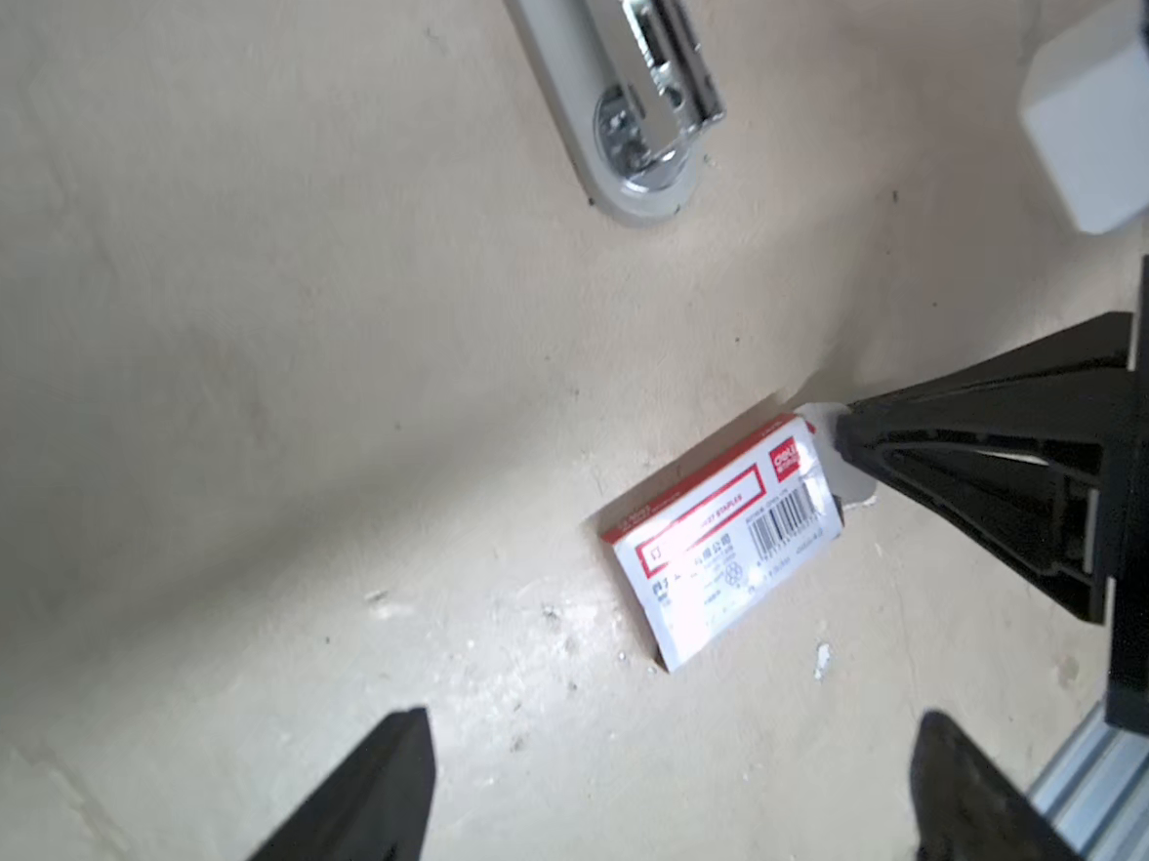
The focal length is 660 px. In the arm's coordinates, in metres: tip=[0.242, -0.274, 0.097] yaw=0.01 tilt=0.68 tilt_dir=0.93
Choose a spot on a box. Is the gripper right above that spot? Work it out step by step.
Box: pixel (725, 544)
Where the gripper would land: (515, 603)
Gap right in the image ≈ 0.059 m
Gap up in the image ≈ 0.009 m
Image right, in the arm's axes = (cos(yaw), sin(yaw)) = (cos(0.01), sin(0.01)) = (1.000, 0.010)
Image up, in the arm's axes = (-sin(yaw), cos(yaw)) = (-0.010, 1.000)
Move = gap right · image right + gap up · image up = 0.059 · (1.000, 0.010) + 0.009 · (-0.010, 1.000) = (0.059, 0.010) m
Goal = tip + move = (0.242, -0.274) + (0.059, 0.010) = (0.301, -0.264) m
Distance to move = √(0.059² + 0.010²) = 0.060 m
Lined up (within 0.02 m)? 0.060 ≥ 0.02, so no
